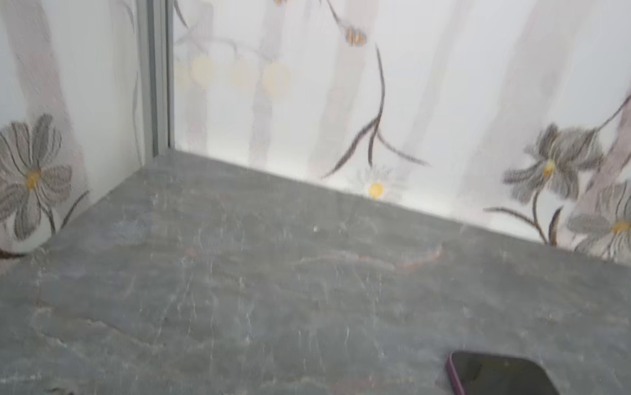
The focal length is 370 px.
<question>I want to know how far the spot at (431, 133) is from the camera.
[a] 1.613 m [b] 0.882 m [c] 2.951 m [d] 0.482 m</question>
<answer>d</answer>
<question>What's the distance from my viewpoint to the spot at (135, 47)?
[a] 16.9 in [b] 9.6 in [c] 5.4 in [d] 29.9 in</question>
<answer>a</answer>
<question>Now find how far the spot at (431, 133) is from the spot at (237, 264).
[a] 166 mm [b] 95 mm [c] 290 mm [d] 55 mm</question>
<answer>c</answer>
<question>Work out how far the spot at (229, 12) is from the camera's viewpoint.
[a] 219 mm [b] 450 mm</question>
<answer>b</answer>
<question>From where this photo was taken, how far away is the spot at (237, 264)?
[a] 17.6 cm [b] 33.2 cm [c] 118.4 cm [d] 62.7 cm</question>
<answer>b</answer>
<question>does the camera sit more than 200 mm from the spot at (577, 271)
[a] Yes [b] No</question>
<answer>a</answer>
